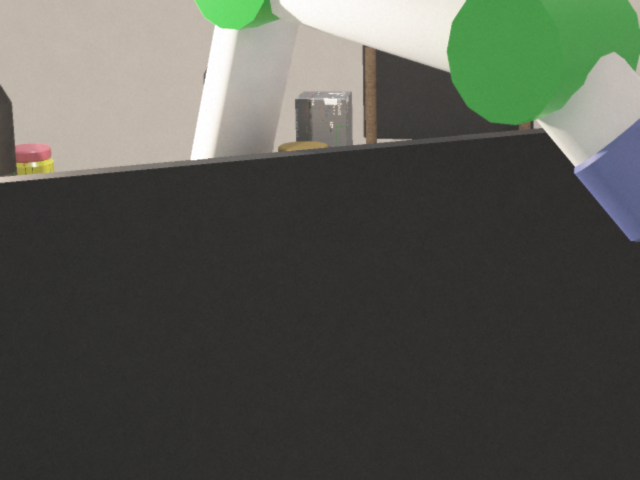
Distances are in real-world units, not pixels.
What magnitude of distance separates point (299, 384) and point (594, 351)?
275 mm

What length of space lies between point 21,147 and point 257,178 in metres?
0.876

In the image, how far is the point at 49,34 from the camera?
5.274 m

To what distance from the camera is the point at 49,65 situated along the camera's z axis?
530.5cm

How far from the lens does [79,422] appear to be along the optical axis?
1129 mm

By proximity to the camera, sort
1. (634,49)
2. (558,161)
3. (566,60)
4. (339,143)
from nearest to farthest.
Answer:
(566,60) → (634,49) → (558,161) → (339,143)

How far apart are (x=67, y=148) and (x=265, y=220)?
14.206ft

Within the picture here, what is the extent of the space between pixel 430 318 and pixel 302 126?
2.667ft

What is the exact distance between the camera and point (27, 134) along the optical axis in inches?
212.36

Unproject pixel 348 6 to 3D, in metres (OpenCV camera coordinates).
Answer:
(0.020, -0.163, 1.021)

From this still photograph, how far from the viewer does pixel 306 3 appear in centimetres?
106.3

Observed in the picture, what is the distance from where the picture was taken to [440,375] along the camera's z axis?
4.044 ft

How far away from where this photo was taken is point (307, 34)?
16.568 feet

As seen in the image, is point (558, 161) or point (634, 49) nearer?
point (634, 49)

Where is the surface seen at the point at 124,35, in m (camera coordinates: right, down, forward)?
(-0.698, -0.730, 5.208)

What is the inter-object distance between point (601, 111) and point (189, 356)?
0.415m

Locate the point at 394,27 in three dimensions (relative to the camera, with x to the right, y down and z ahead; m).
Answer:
(0.050, -0.144, 0.985)

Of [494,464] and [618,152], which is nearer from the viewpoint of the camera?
[618,152]

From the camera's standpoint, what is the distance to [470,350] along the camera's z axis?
4.060 feet

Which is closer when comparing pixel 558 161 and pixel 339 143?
pixel 558 161

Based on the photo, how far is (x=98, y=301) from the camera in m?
1.111

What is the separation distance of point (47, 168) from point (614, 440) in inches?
36.01

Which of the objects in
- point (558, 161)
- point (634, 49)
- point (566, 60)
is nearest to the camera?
point (566, 60)
